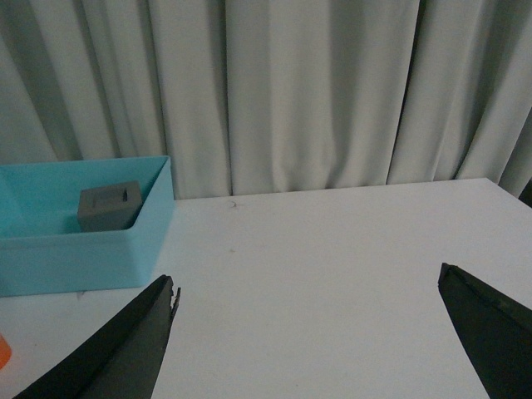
> How far should I advance the hand so its fingertips are level with the box at (75, 268)?
[A] 9.8 inches
[B] 16.1 inches
A
> Relative to my gripper, is the box at (75, 268) on the left or the right?
[A] right
[B] left
B
